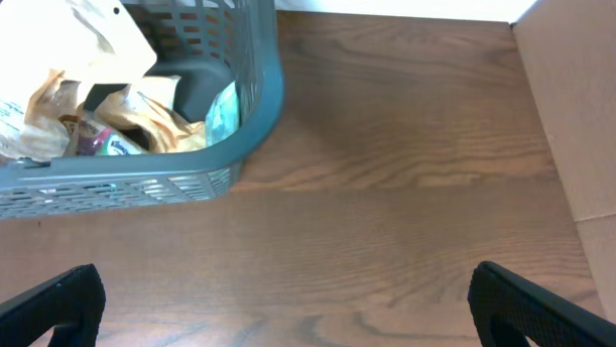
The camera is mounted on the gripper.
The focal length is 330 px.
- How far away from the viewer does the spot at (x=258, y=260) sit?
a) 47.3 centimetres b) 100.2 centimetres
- a
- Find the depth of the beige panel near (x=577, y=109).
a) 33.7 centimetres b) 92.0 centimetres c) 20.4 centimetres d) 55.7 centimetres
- d
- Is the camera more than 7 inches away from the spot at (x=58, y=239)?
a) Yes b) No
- a
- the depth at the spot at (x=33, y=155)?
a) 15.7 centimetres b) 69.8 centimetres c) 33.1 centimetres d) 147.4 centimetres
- c
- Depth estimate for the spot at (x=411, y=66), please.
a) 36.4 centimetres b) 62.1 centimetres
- b
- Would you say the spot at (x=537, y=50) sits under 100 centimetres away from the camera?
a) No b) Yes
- b
